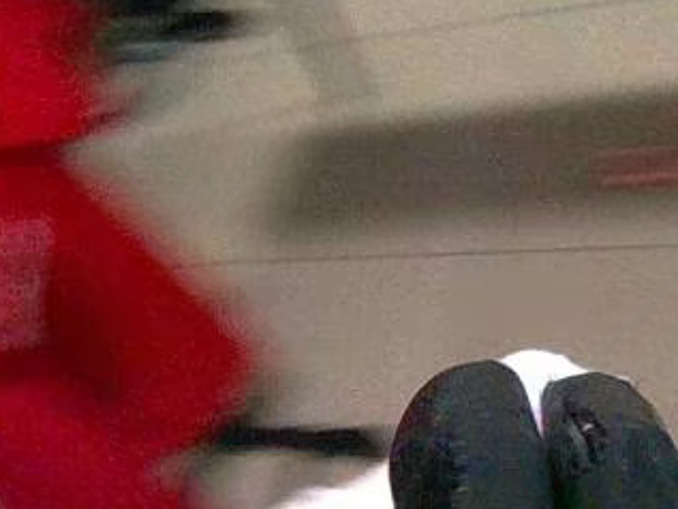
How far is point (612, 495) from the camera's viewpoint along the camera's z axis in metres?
0.064

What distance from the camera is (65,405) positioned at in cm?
79.4

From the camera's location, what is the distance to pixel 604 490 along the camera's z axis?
0.064m

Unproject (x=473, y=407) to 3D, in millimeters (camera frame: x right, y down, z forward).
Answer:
(12, 14, 78)

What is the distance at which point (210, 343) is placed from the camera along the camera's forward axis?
932 millimetres

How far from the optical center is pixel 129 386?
884mm

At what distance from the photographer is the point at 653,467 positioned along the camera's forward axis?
0.217 feet

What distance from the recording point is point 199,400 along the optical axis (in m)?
0.938

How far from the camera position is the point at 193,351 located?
920 mm

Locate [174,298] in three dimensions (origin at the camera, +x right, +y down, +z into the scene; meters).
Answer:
(-0.161, 0.046, 0.895)

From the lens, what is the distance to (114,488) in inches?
32.16
